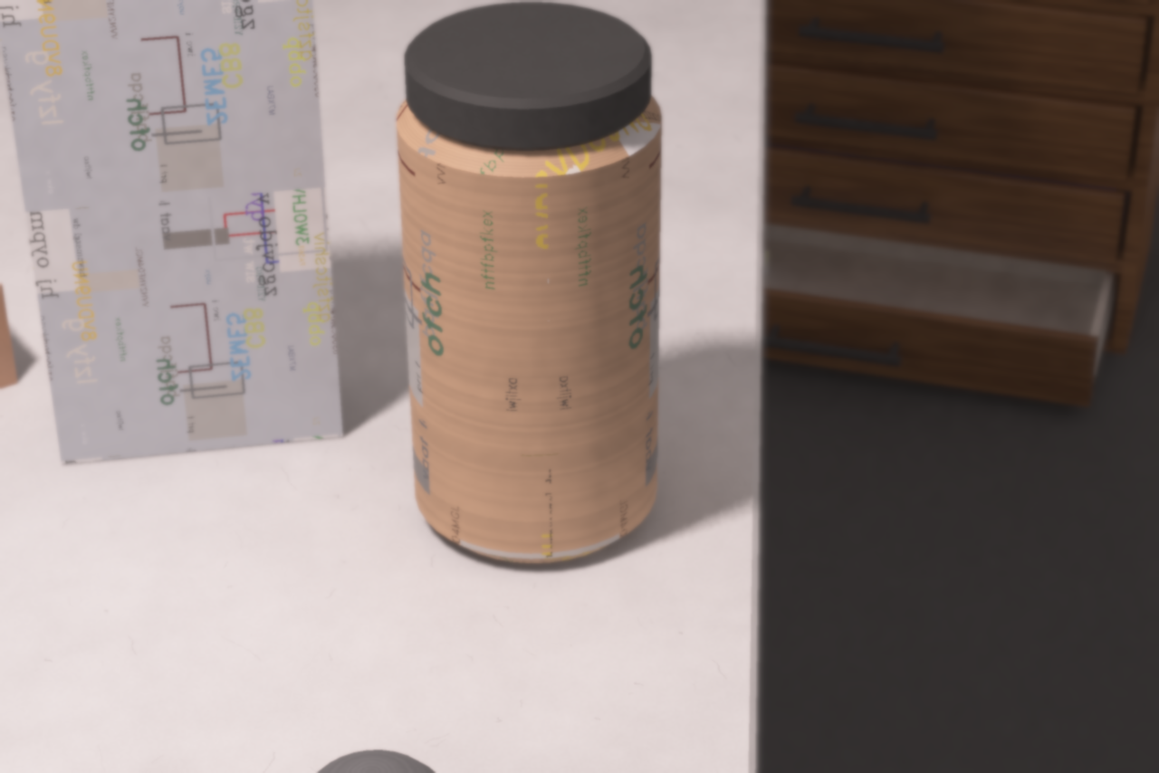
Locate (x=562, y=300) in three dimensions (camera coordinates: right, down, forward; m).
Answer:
(-0.004, -0.023, 0.648)

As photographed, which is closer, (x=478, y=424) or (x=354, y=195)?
(x=478, y=424)

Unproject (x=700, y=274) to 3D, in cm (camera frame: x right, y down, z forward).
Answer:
(4.2, -3.9, 84.2)

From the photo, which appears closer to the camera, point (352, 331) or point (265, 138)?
point (265, 138)

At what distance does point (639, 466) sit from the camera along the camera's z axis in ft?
2.281

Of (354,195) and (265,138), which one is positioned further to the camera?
(354,195)

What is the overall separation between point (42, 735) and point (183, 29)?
0.647 ft

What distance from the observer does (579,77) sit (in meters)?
0.631

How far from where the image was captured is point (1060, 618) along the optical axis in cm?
215.8

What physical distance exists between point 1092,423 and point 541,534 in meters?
1.815

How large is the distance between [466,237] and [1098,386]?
192.5 cm

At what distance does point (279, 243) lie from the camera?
717 millimetres

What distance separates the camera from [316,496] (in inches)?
28.72

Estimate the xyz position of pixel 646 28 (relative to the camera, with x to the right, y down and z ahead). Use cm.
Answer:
(2.8, -15.0, 101.9)

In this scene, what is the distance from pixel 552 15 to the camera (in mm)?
665

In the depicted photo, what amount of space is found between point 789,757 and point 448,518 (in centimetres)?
135.0

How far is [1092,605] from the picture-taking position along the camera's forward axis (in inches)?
85.59

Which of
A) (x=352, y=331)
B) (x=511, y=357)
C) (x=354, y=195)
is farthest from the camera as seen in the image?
(x=354, y=195)

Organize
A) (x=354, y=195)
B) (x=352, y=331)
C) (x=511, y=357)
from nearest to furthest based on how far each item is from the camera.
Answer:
(x=511, y=357) < (x=352, y=331) < (x=354, y=195)

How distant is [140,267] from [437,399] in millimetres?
103

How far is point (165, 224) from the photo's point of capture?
707mm

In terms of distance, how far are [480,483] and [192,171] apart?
0.405 ft

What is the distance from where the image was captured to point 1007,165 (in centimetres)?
245.2
